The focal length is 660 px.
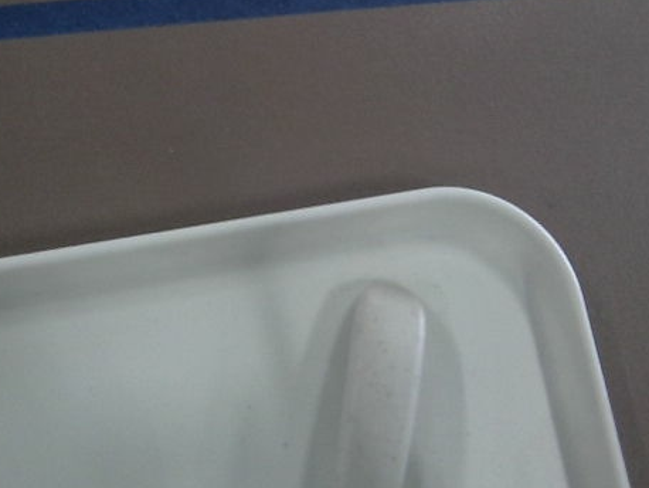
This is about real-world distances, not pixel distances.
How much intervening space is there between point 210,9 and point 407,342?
0.104 metres

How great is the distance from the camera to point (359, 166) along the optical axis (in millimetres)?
178

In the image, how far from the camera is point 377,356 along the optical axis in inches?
6.49

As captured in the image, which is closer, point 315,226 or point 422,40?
point 315,226

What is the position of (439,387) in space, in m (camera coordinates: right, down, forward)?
(0.029, 0.036, 0.170)

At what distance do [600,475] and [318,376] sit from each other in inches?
2.91

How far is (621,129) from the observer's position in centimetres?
19.0

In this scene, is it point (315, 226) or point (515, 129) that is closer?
point (315, 226)

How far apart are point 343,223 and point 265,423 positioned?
2.07 inches

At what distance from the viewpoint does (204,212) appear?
0.170 m

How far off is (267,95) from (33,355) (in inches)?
3.50

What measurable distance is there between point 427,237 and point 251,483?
0.075 m

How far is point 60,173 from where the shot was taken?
0.166 meters

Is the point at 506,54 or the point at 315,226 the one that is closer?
the point at 315,226

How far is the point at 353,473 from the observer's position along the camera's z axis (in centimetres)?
16.2

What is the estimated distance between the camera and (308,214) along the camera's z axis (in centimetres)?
16.1

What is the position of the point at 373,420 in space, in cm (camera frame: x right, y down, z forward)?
(1.2, 4.3, 16.4)

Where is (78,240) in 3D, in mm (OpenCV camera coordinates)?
(-62, -1, 165)

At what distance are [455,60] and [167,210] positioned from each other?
9.0 cm

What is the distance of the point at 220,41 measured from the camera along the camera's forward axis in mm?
178

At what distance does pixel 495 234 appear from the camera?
172 millimetres
